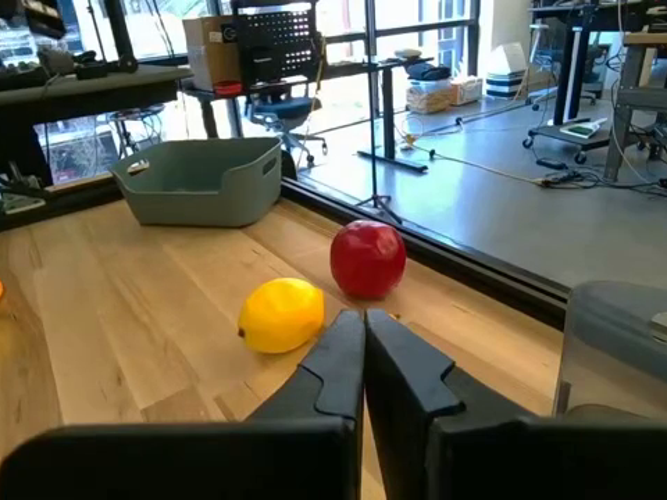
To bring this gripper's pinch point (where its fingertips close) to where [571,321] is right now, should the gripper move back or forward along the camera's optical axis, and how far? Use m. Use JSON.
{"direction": "forward", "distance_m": 0.134}

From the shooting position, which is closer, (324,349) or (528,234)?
(324,349)

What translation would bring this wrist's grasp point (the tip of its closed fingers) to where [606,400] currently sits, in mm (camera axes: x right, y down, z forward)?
(153, 71, 157)

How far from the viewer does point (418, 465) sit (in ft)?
0.212

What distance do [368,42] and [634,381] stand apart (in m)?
4.518

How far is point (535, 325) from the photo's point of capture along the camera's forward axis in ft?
1.126

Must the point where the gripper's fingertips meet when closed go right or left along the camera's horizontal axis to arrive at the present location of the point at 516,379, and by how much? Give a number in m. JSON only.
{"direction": "right", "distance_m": 0.111}

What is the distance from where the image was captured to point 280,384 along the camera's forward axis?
1.015ft

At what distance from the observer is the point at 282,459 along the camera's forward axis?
1.35 inches

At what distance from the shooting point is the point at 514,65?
476.2cm

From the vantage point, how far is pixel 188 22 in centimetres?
233.7

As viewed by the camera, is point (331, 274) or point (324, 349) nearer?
point (324, 349)

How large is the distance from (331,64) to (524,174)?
1526 mm

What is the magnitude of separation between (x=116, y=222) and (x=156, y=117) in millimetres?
2936

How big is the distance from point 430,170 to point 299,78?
132.8 centimetres

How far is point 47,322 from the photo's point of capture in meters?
0.396

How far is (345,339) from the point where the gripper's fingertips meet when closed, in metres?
0.025

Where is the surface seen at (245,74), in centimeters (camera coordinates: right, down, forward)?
(-46.8, -93.3, 237.1)

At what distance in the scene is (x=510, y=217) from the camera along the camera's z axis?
2.589 m

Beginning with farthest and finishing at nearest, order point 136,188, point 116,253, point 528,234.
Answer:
point 528,234 → point 136,188 → point 116,253

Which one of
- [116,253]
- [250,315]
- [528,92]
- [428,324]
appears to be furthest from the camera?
[528,92]

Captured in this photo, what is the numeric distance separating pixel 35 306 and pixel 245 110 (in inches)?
134.47

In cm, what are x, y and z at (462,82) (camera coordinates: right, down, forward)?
(134.1, -174.8, 469.2)

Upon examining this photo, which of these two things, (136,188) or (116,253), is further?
(136,188)

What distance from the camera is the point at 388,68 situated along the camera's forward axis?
284.4 centimetres

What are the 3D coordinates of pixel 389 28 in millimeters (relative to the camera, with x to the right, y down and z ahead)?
(559, -2204, 4456)
